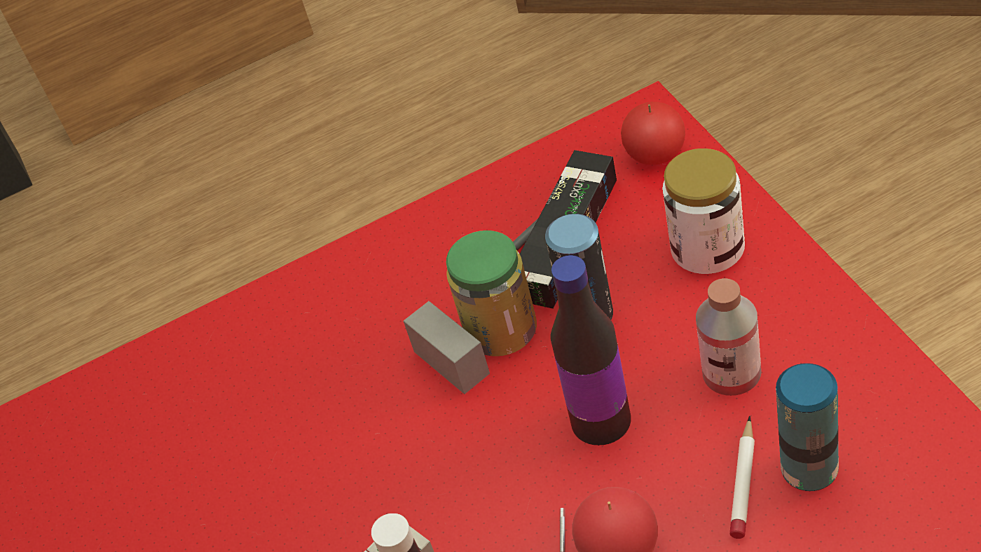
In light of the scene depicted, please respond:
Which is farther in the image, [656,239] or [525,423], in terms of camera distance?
[656,239]

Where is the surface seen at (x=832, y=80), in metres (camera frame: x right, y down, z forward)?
(0.595, -0.341, 2.610)

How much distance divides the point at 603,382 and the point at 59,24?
164.9 centimetres

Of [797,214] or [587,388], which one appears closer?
[587,388]

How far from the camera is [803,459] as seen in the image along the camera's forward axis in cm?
135.2

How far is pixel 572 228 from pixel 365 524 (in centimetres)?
35.2

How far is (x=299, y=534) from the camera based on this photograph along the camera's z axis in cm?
146.4

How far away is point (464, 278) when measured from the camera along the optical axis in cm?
148.1

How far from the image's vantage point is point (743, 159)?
2524 millimetres

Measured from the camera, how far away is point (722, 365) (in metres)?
1.445

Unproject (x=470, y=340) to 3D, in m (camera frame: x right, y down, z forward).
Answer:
(-0.020, 0.065, 1.515)

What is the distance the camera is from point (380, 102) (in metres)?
2.786

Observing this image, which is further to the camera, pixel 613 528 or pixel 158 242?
pixel 158 242

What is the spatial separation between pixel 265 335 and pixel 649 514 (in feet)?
1.679

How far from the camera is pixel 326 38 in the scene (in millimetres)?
2940

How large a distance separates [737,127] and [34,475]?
1428 mm

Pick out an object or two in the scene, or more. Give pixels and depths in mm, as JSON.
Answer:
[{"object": "marker", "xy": [742, 483], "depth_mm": 1396}]

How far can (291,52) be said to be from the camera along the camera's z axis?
2931mm
